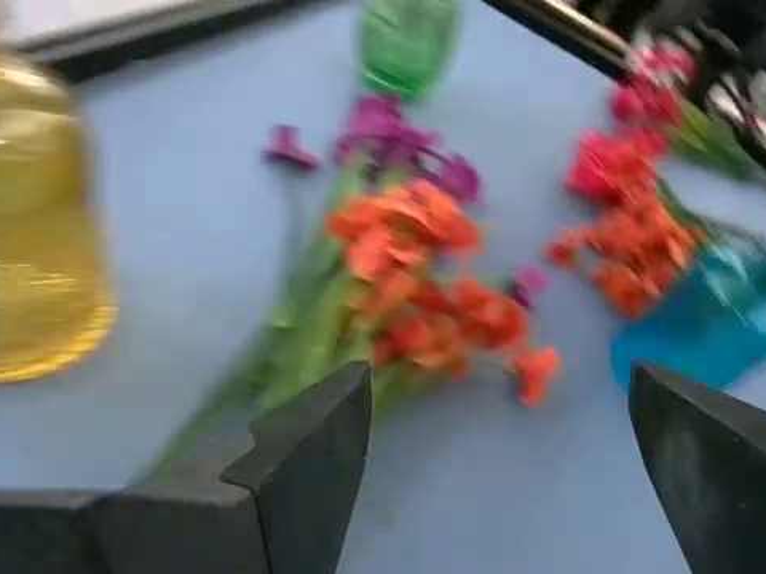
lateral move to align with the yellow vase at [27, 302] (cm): left by 15.6
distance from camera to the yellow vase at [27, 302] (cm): 17.3
